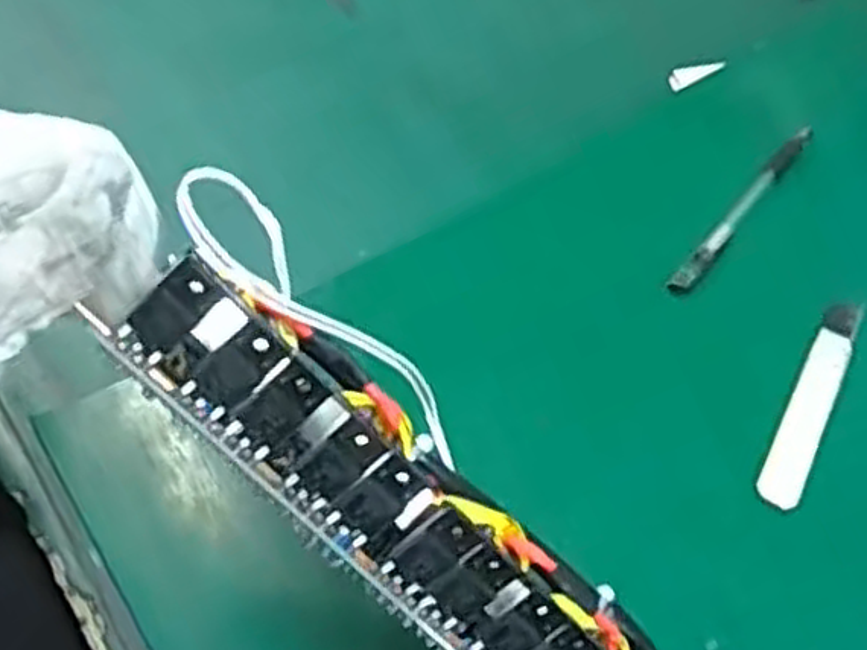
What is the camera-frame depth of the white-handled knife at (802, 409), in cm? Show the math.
Opposite edges: (845, 305), (772, 507)
Actual size across the line of sight ≈ 11.3 cm
Size in pixels = √((845 - 772)² + (507 - 305)²) = 215 px
Focal length ≈ 1050 px
Distance = focal length × actual size / size in pixels = 1050 × 11.3 / 215 = 55.2 cm
